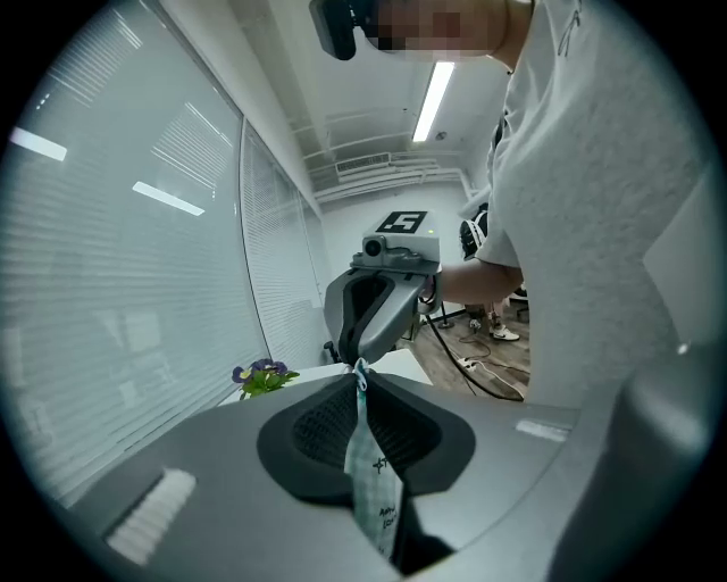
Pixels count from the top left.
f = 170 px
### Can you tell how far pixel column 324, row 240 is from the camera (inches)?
105 in

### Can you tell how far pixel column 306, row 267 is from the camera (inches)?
61 in

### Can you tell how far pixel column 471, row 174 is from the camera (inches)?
101 in

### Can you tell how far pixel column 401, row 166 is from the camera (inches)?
98 in

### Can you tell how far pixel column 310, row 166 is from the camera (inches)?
96 in

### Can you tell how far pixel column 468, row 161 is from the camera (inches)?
99 in

